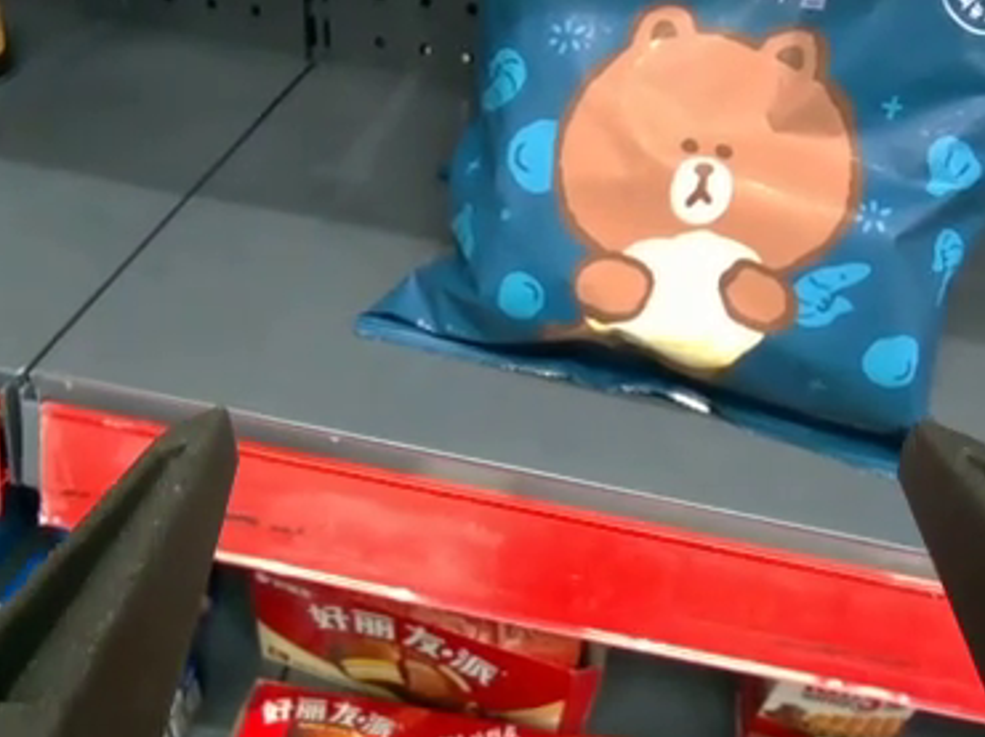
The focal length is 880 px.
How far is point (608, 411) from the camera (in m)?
0.299
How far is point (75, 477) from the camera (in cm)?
27.4
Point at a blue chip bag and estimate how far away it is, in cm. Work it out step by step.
Location: (725, 163)
Edge pixels: (480, 102), (977, 230)
Size in pixels = √((977 - 480)² + (230 - 102)²) = 513 px
Actual size ≈ 16.1 cm
Distance = focal length × actual size / size in pixels = 880 × 16.1 / 513 = 27.6 cm
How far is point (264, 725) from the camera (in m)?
0.529
